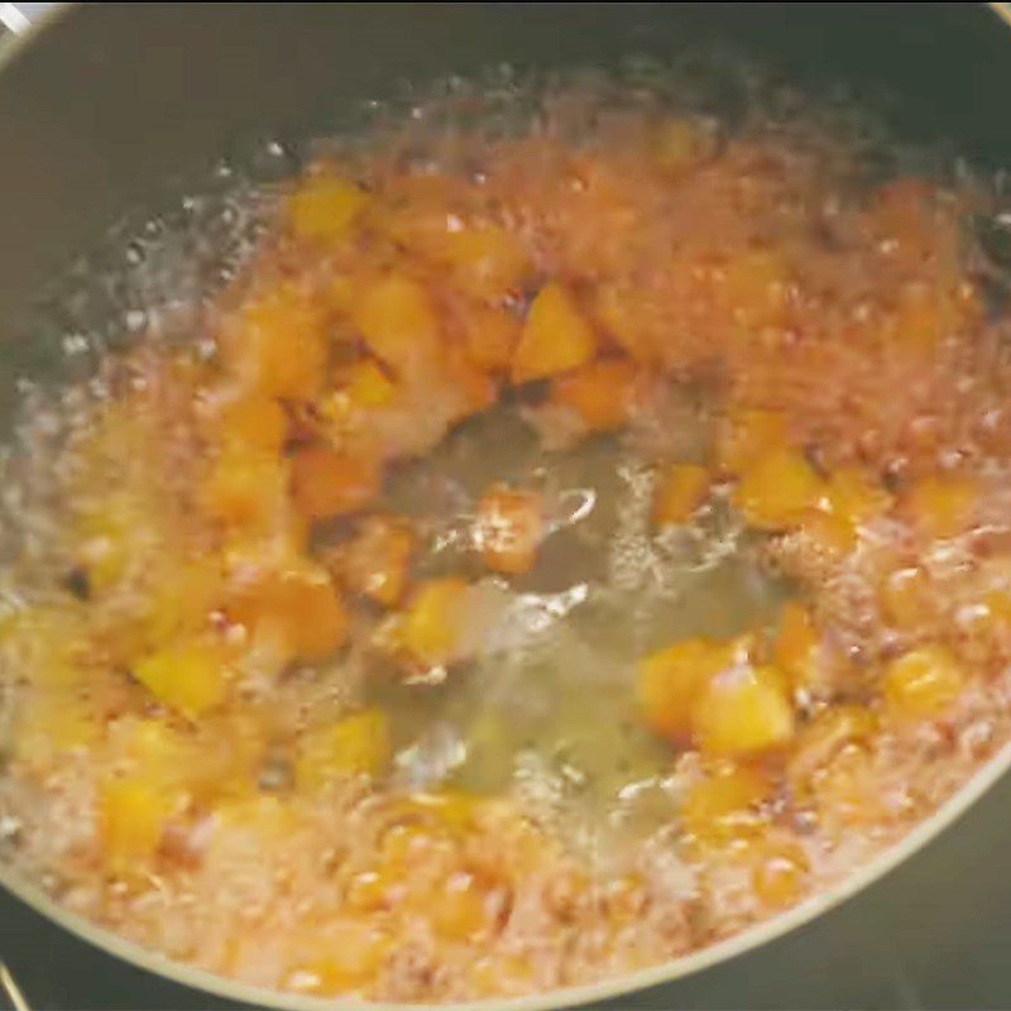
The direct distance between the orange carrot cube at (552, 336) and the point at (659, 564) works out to 0.05 meters.
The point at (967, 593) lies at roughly 0.45 meters from the camera.
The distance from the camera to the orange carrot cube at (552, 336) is 0.48 meters.
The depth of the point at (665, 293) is 0.48 meters.
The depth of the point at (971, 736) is 0.44 meters.
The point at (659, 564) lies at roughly 0.47 meters from the camera.
